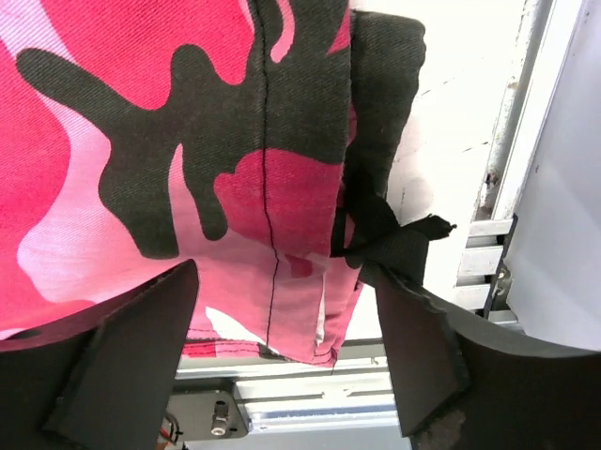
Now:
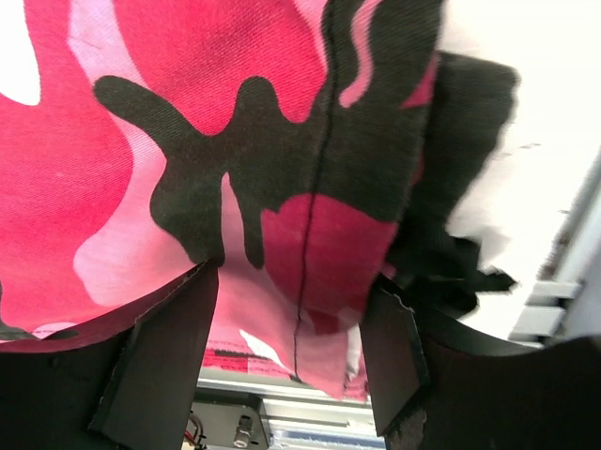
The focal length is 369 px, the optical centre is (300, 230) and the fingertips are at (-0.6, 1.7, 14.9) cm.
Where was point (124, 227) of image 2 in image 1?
[70, 213]
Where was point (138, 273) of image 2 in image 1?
[90, 261]
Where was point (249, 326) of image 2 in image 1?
[214, 301]
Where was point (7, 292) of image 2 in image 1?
out of view
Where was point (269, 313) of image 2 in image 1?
[235, 281]
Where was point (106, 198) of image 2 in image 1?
[44, 186]
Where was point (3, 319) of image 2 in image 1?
out of view
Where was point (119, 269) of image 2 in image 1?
[68, 260]
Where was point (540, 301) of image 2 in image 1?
[481, 242]
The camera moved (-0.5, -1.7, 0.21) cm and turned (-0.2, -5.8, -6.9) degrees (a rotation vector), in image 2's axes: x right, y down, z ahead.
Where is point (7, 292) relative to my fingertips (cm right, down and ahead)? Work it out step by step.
Same point in image 1: out of view, so can't triangulate
Depth by eye ≈ 16.9 cm
Right of the camera ≈ -13.6 cm
Down from the camera ≈ 2.9 cm
Offset = (right, down, depth) - fingertips = (-13.6, 2.9, 16.9) - (-0.6, 1.7, 14.9) = (-13.0, 1.2, 2.0) cm
If I closed now, would that point be between the fingertips? no
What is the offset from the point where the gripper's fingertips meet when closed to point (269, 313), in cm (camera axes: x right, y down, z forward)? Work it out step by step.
Same point in image 1: (235, 281)
Lens distortion: small
Corrected for the turn = (235, 281) rotated by (0.2, 5.8, 6.9) degrees = (267, 273)
Disparity in y = 273 - 313 = -40 px
Pixels from centre = 273 - 230 = 43 px
Depth = (focal length × move down - pixels from centre × move ahead) / disparity = (369 × (-1.7) - 43 × 0.21) / (-40) = (-627.3 - 9.03) / (-40) = -636.33 / (-40) = 15.9 cm
Right of the camera = (x - centre x) × depth / focal length = (269 - 300) × 15.9 / 369 = -1.3 cm
Down from the camera = (y - centre y) × depth / focal length = (313 - 230) × 15.9 / 369 = 3.6 cm
Offset = (right, down, depth) - fingertips = (-1.3, 3.6, 15.9) - (-0.6, 1.7, 14.9) = (-0.7, 1.9, 1.0) cm
If I closed now, would that point be between the fingertips? no
